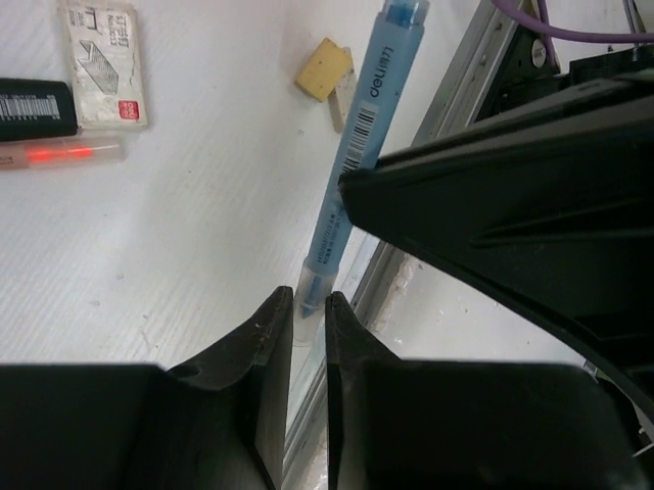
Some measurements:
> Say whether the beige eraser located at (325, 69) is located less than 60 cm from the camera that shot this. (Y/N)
Y
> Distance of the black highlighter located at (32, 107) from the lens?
16.6 cm
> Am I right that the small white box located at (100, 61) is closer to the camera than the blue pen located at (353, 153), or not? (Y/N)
N
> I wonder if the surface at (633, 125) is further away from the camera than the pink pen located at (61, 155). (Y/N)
N
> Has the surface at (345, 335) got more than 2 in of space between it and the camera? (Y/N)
Y
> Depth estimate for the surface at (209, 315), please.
24.3 cm
